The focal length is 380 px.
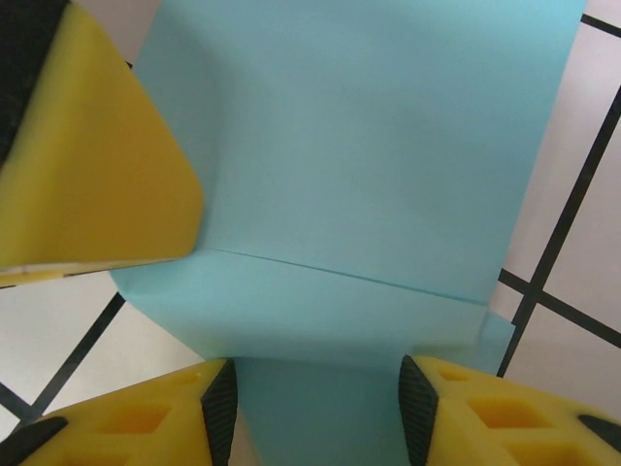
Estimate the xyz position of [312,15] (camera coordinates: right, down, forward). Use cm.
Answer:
(0.1, -6.2, 10.6)

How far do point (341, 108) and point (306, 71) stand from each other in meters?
0.014

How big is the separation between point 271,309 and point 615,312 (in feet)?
0.313

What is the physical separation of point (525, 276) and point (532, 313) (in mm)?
10

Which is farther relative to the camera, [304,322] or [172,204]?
[304,322]

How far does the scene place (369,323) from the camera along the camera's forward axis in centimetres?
9.6

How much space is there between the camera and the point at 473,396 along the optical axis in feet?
0.228

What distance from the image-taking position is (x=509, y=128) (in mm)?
106

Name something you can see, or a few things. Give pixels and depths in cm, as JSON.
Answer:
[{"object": "paper", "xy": [369, 146], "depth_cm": 10.2}]

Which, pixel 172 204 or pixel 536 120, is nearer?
pixel 172 204

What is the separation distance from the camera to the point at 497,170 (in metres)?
0.104

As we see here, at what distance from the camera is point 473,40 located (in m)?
0.109

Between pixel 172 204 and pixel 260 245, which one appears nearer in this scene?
pixel 172 204

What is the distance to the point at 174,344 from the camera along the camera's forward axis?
4.16 inches

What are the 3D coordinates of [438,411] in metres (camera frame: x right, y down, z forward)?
(0.024, 0.032, 0.070)

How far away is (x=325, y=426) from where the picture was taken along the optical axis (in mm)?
97

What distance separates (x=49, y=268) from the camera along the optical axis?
0.151ft

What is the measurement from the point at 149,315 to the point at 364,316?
0.054 meters
